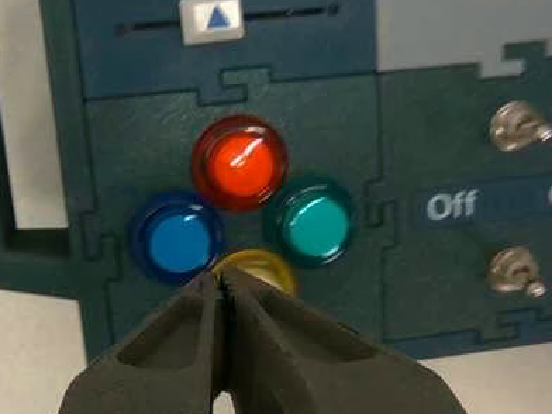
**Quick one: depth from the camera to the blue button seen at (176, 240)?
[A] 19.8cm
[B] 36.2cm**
A

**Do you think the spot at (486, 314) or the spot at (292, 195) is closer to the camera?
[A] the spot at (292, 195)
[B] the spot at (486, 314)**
A

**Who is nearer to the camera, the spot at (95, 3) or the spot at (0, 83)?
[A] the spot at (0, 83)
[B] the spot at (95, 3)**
B

